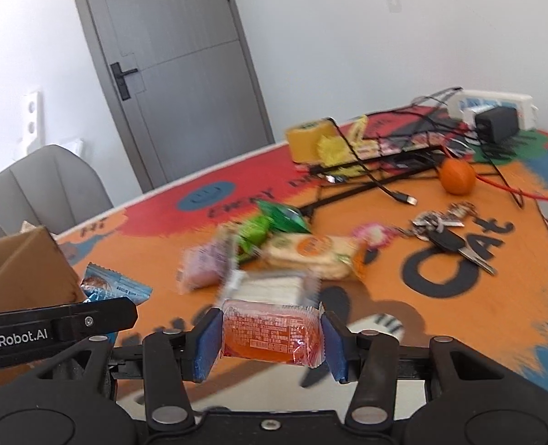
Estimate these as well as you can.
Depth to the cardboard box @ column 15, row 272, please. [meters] 0.245 meters
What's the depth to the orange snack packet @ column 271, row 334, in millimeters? 124 millimeters
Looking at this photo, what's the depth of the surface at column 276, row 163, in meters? 0.571 meters
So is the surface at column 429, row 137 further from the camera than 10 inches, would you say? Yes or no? yes
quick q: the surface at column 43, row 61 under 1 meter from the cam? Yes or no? no
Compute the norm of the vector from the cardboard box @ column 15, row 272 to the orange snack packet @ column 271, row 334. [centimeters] 26.6 centimeters
